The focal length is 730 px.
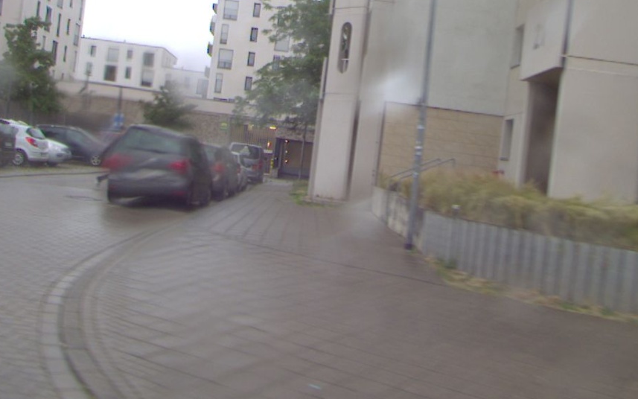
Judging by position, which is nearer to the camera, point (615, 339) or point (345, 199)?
point (615, 339)

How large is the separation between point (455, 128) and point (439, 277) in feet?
41.1

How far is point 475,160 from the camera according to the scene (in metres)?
21.8

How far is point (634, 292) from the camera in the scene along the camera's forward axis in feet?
28.3

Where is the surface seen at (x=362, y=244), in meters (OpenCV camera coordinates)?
(0.72, 0.71, 12.10)

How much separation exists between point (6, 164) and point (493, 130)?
1564 cm

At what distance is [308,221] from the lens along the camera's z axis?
15.7 meters

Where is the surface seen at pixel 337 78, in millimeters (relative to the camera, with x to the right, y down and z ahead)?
(592, -3724, 23248)

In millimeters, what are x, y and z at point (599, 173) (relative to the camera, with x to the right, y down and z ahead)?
(4536, -406, 11925)

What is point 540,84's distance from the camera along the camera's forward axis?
45.5 ft

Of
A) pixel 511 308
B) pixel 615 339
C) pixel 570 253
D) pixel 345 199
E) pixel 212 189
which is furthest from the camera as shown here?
pixel 345 199

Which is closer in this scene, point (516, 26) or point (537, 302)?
point (537, 302)

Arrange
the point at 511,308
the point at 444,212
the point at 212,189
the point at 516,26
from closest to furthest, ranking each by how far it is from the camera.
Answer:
the point at 511,308 → the point at 444,212 → the point at 212,189 → the point at 516,26

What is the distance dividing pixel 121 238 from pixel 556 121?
28.7 ft

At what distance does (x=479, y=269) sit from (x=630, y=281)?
2.00 m

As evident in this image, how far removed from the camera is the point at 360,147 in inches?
854

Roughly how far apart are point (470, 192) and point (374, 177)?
10.6 metres

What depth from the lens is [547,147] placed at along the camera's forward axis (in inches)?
564

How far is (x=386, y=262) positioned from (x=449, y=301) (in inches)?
99.2

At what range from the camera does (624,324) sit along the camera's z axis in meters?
8.14

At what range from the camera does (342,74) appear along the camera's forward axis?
23.2 m

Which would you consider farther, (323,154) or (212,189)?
(323,154)

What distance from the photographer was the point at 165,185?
15.0m
